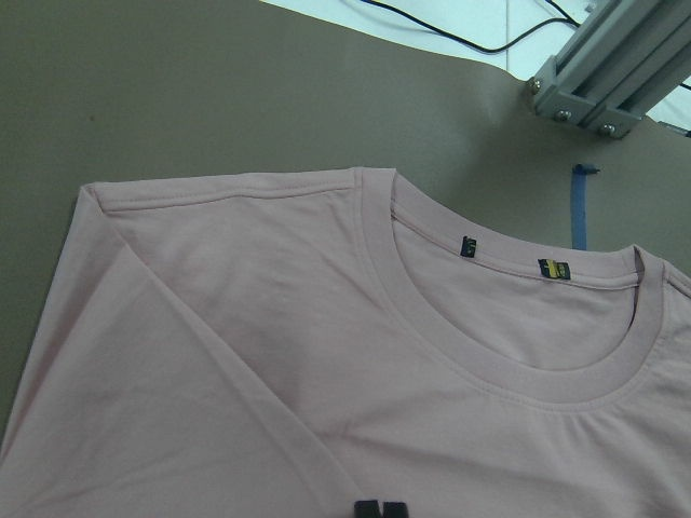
Point x=464, y=103 is farther from the camera than point x=64, y=458 by 12.7 cm.
Point x=475, y=343 is farther from the camera than point x=127, y=445 by 5.5 cm.
Measured from the camera, point x=37, y=241 is 22.2 cm away.
From the camera's viewpoint, the farther of point x=63, y=267 and point x=216, y=107 is point x=216, y=107.
Point x=63, y=267 and point x=37, y=241 are 1.8 cm apart.
Measured point to point, point x=216, y=107 and point x=127, y=445 are 17.4 cm apart.
